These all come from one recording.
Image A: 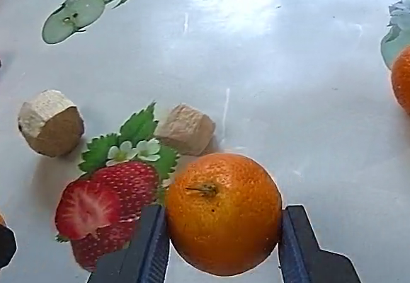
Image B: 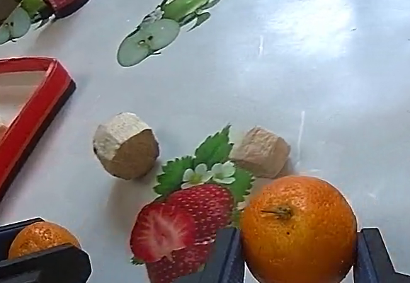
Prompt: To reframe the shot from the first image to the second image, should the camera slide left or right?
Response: Left.

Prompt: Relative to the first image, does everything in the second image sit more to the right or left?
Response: Right.

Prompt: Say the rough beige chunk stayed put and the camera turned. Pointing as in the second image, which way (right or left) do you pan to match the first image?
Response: Right.

